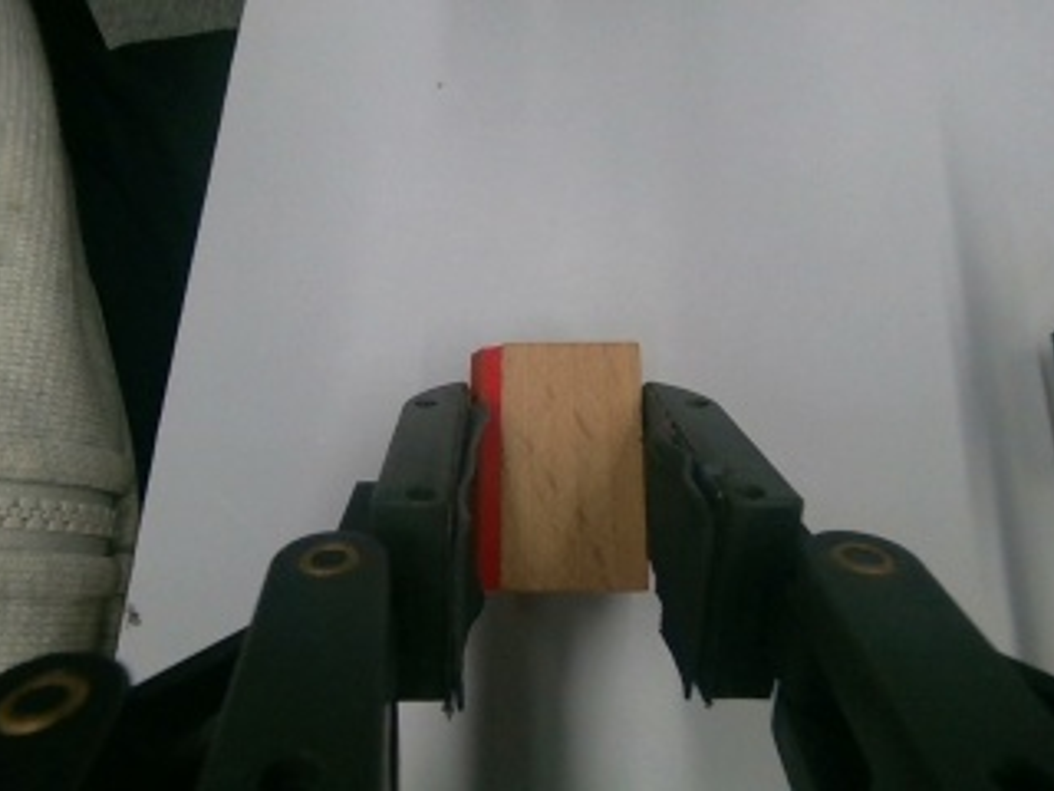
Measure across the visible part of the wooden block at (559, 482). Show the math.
True size ≈ 2.9 cm
Edges: (555, 342), (563, 586)
Size in the image = √((563 − 555)² + (586 − 342)²) = 244 px
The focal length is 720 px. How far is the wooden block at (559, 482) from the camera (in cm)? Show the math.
Distance from the camera = focal length × true size / size in the image = 720 × 2.9 / 244 = 8.6 cm
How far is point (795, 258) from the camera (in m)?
0.131
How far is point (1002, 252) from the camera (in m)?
0.130
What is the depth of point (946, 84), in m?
0.140
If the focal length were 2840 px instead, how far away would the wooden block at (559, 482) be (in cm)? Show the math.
Distance from the camera = focal length × true size / size in the image = 2840 × 2.9 / 244 = 33.8 cm
